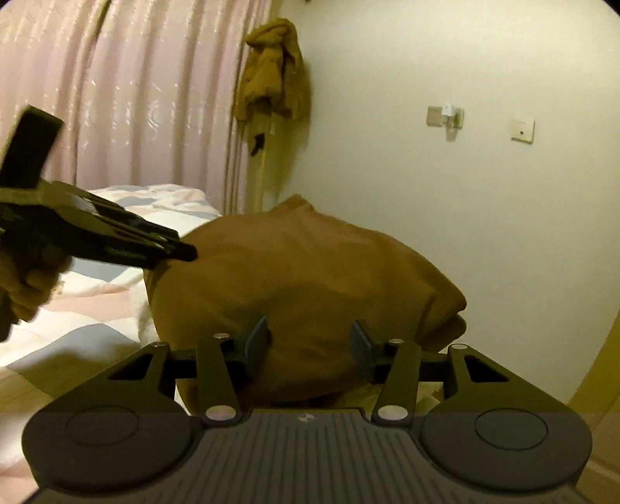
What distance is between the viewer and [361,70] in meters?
1.341

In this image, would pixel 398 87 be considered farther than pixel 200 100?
No

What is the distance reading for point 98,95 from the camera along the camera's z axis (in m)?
1.192

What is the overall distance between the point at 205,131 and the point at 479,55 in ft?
5.494

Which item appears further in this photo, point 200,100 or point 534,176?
point 200,100

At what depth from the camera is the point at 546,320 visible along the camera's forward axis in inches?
30.78

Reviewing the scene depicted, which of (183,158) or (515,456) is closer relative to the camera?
(515,456)

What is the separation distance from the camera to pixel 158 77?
4.499 feet

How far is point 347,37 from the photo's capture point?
53.74 inches

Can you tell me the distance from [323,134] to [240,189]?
714 millimetres

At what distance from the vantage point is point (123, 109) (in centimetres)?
133.0

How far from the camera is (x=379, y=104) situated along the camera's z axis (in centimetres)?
129.9

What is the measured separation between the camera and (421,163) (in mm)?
1174

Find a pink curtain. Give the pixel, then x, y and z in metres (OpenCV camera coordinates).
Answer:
[128,101], at (-1.131, -1.007, 1.325)

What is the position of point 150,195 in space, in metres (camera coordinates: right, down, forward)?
(-0.597, -0.257, 0.948)

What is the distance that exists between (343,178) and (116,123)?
57.54 inches

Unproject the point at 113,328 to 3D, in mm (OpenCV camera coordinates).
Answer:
(-226, 75, 272)

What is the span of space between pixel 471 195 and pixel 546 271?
42.6cm
